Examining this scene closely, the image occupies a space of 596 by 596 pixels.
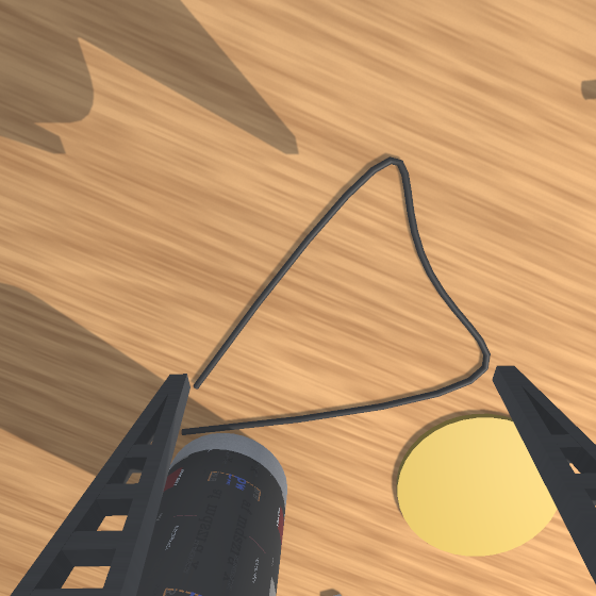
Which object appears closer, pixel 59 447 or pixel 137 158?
pixel 137 158

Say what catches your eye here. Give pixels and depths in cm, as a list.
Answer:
- coaster (473, 487): 22.5 cm

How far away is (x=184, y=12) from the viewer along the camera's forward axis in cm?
18.1

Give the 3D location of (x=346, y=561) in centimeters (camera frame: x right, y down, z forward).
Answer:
(2.8, 15.3, 24.6)

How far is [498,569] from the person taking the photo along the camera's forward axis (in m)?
0.242

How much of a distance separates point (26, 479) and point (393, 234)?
9.68 inches

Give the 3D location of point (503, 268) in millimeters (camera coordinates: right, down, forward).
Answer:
(97, -14, 200)

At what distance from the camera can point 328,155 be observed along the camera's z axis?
0.629 feet

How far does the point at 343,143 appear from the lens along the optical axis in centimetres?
19.0

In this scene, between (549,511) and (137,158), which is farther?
(549,511)

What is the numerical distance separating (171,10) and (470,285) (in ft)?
0.594

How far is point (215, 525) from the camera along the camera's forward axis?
16.8cm

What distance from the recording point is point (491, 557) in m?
0.240

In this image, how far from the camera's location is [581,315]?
0.668 ft

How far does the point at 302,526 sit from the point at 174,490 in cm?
9.0

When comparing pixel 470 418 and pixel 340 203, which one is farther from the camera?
pixel 470 418

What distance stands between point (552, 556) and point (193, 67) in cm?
31.4

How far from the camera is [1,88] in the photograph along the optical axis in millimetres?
192
